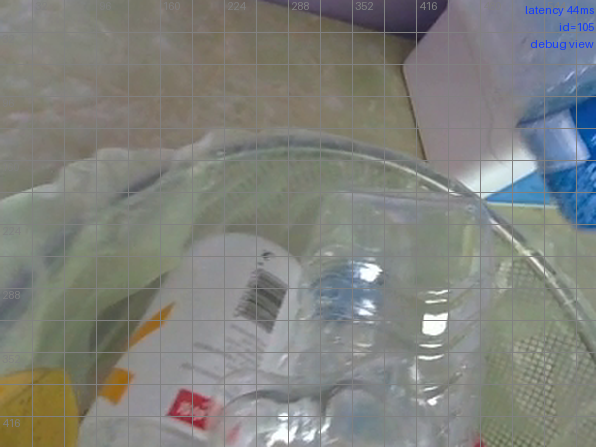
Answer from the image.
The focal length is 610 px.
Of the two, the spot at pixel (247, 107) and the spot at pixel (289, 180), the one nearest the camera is the spot at pixel (289, 180).
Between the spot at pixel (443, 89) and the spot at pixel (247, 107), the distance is 209 mm.
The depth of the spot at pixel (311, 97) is 627 mm.
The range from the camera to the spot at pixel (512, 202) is 679 mm.
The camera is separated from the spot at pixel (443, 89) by 629 mm.
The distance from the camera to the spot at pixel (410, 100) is 688 mm.
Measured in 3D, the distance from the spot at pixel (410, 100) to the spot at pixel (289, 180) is 483 mm.
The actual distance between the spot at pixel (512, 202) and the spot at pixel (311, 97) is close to 260 mm.
